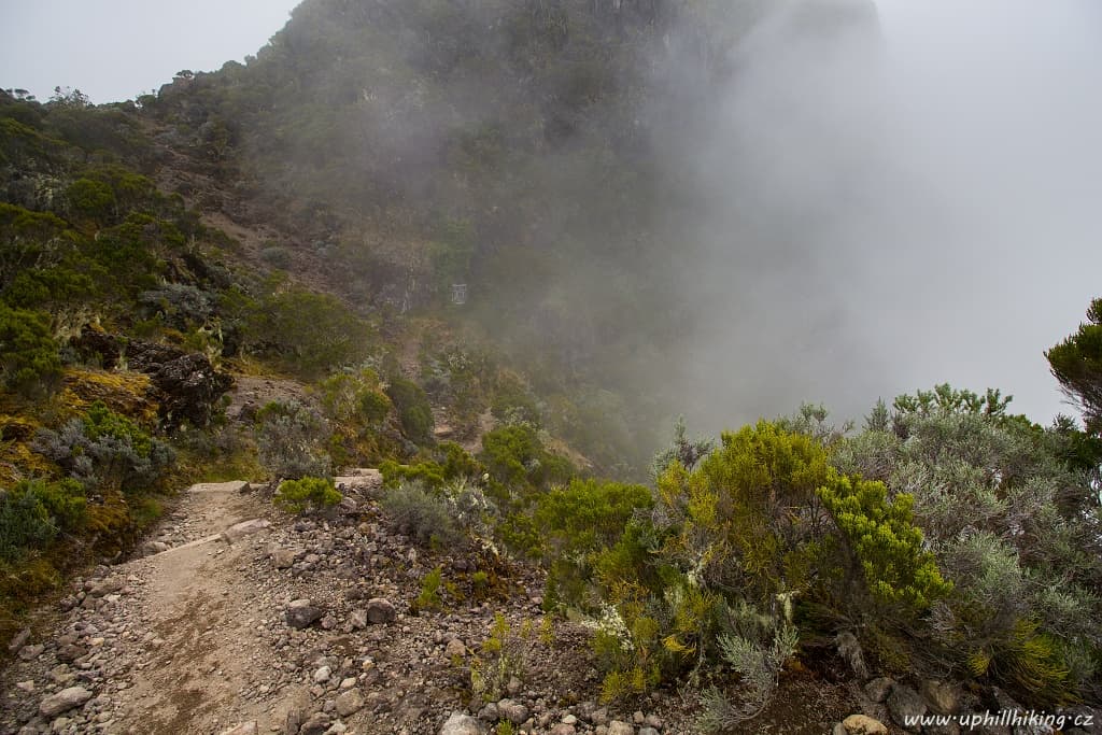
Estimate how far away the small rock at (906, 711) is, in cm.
318.0
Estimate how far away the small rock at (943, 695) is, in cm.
319.3
